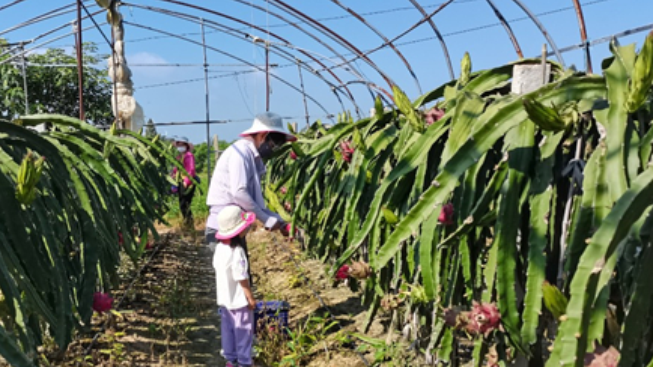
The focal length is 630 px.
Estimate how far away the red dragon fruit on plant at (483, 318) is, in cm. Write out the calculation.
Edge pixels: (467, 318), (500, 318)
True size ≈ 8.5 cm
Apparent size = 500 − 467 = 33 px
Distance = focal length × true size / apparent size = 630 × 8.5 / 33 = 162.3 cm
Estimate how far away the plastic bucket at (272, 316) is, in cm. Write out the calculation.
Edge pixels: (254, 315), (289, 315)
True size ≈ 19.8 cm
Apparent size = 289 − 254 = 35 px
Distance = focal length × true size / apparent size = 630 × 19.8 / 35 = 356.4 cm
